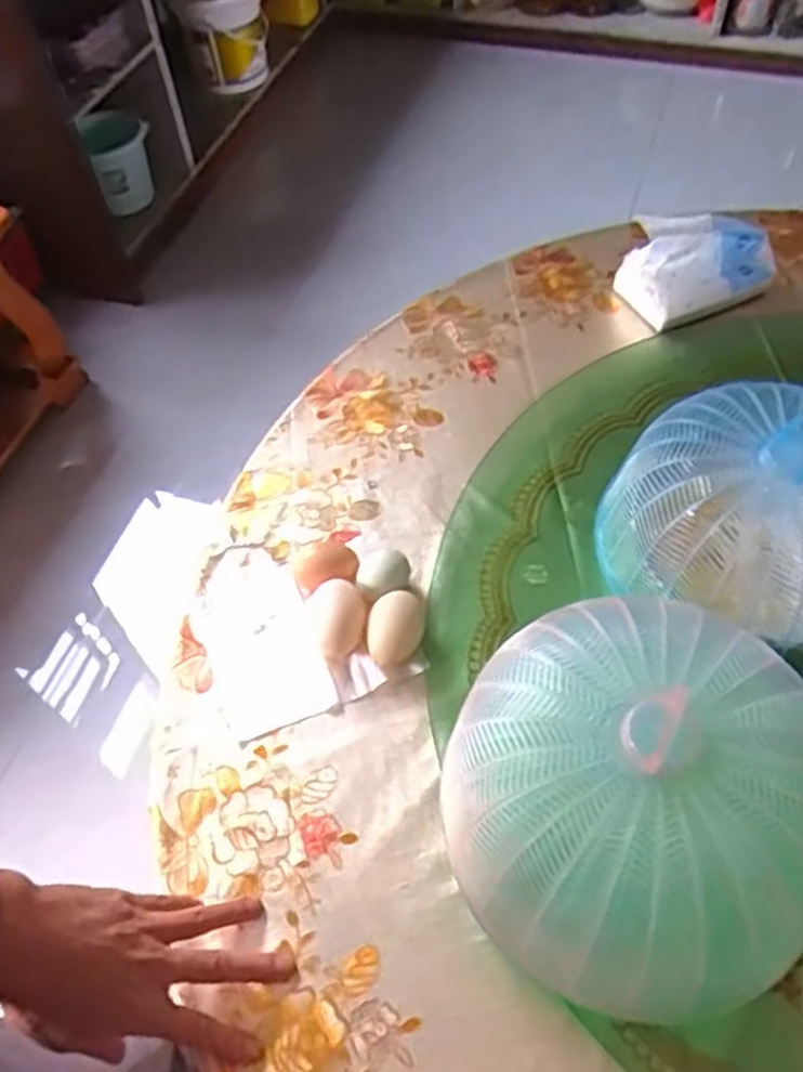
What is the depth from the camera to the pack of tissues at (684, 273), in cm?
87.3
